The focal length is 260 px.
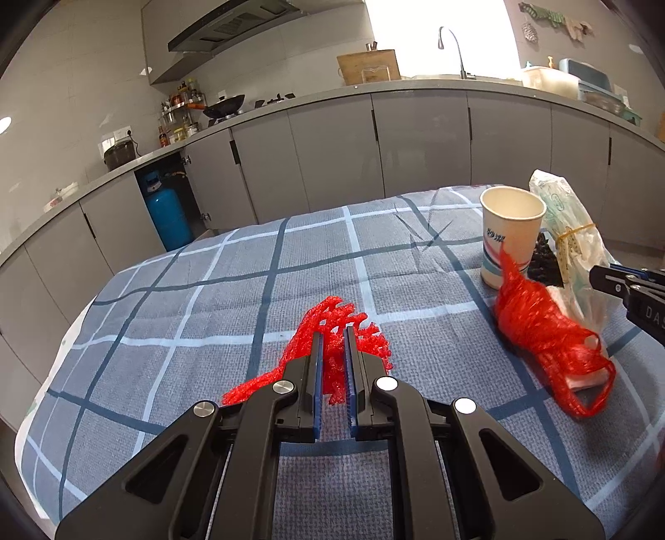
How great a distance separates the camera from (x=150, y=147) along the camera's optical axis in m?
1.556

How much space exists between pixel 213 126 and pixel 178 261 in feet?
4.172

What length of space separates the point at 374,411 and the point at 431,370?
118 mm

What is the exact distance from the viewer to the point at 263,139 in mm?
1222

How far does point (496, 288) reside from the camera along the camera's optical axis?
0.215 metres

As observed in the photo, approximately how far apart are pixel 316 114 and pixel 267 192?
55.5cm

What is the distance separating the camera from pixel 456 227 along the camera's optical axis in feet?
1.044

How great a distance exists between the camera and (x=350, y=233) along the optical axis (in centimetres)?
34.7

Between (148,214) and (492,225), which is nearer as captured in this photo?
(492,225)

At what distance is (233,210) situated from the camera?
1586 mm

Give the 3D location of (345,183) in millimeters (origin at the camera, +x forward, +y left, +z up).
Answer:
(1237, -80, 448)

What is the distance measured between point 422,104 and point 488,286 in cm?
101.3

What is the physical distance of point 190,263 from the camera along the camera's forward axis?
1.236 ft

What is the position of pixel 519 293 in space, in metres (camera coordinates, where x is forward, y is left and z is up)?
(0.153, -0.141, -0.016)

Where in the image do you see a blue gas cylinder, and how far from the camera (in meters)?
[166,212], 1.452 meters

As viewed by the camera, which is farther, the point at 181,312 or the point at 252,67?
the point at 252,67

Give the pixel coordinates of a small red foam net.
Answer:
[332,322]

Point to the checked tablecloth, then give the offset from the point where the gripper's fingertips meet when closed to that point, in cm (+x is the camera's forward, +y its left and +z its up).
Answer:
(208, 316), offset (13.3, 13.6, -1.4)

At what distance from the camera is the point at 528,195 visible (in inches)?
7.42

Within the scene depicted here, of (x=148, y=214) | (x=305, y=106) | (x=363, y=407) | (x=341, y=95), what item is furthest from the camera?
(x=148, y=214)
